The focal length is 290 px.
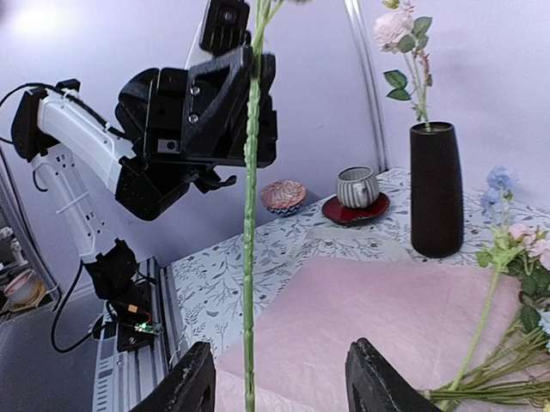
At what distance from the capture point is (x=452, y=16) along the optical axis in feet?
1.526

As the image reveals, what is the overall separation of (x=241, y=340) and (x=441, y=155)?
15.37 inches

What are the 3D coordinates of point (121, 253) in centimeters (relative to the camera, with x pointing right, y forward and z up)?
(-26.1, 44.2, -8.4)

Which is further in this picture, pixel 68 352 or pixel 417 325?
pixel 68 352

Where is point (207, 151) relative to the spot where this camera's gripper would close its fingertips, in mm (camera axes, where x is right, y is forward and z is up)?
(-45, 87, 86)

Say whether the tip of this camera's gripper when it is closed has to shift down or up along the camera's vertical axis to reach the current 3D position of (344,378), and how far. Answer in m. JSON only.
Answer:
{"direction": "down", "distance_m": 0.152}

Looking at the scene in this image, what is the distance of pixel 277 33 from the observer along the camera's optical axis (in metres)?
0.658

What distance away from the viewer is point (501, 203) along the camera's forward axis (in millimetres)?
407

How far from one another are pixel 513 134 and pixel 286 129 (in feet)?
1.808

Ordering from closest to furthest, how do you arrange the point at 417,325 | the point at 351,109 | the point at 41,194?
the point at 417,325
the point at 41,194
the point at 351,109

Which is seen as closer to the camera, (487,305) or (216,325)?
(487,305)

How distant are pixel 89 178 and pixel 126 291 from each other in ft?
0.999

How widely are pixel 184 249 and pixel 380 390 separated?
0.715 metres

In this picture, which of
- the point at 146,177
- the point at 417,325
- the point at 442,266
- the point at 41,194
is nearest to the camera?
the point at 146,177

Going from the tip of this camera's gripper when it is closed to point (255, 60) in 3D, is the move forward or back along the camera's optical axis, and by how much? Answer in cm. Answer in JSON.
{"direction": "forward", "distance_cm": 4.4}

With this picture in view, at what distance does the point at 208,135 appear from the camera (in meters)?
0.168

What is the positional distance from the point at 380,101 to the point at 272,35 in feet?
1.219

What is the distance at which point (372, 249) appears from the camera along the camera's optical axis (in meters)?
0.513

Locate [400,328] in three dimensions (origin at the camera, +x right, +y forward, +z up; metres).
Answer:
(0.162, 0.334, -0.162)

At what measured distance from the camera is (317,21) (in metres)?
0.689

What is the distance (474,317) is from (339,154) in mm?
611

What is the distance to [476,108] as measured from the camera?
0.519 meters

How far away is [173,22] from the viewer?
0.562 metres

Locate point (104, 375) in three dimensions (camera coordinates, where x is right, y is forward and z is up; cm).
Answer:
(-27.3, 35.3, -27.3)

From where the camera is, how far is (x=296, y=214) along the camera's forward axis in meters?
0.727

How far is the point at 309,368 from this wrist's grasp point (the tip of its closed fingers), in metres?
0.275

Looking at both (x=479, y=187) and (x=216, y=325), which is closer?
(x=216, y=325)
